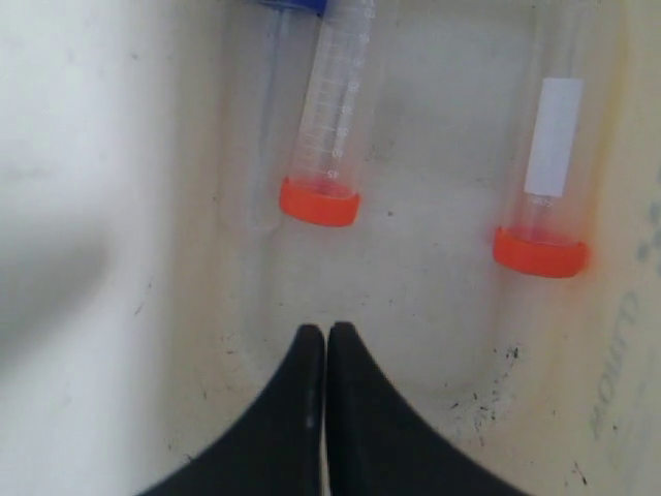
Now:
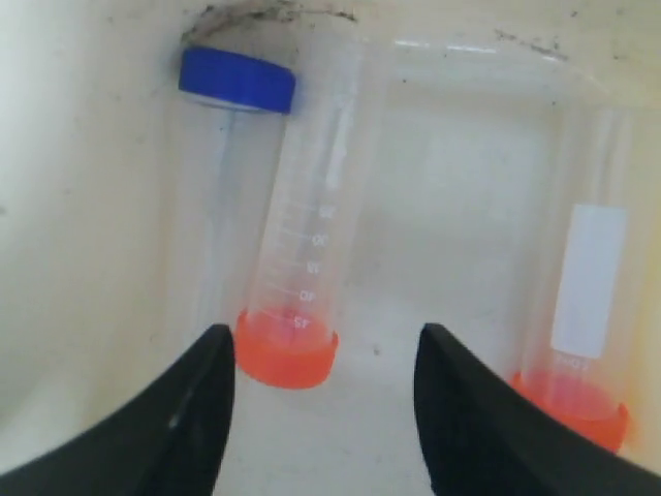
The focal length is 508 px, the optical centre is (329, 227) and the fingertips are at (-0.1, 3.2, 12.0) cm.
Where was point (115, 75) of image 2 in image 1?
out of view
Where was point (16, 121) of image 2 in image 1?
out of view
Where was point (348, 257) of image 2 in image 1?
[369, 134]
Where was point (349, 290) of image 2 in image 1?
[369, 161]
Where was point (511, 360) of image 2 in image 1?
[497, 212]
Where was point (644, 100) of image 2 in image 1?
out of view
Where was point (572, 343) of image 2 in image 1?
[541, 187]
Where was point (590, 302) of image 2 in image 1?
[555, 153]
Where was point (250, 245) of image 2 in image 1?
[291, 122]
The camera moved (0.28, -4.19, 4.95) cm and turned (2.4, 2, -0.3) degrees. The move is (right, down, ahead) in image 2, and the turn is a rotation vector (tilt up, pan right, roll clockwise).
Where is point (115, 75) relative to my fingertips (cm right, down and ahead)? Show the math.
Match in image 1: out of view, so can't triangulate
Estimated depth ≈ 12.8 cm
Right of the camera = (x − centre x) × depth / focal length = (115 − 329) × 12.8 / 508 = -5.4 cm
Down from the camera = (y − centre y) × depth / focal length = (75 − 227) × 12.8 / 508 = -3.8 cm
Offset = (right, down, depth) − fingertips = (-5.4, -3.8, 12.8) − (-0.1, 3.2, 12.0) = (-5.3, -7.0, 0.8) cm
Between the fingers? no
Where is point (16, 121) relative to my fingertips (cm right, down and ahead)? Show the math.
Match in image 1: out of view, so can't triangulate
Estimated depth ≈ 10.3 cm
Right of the camera = (x − centre x) × depth / focal length = (16 − 329) × 10.3 / 508 = -6.3 cm
Down from the camera = (y − centre y) × depth / focal length = (121 − 227) × 10.3 / 508 = -2.1 cm
Offset = (right, down, depth) − fingertips = (-6.3, -2.1, 10.3) − (-0.1, 3.2, 12.0) = (-6.2, -5.3, -1.7) cm
Between the fingers? no
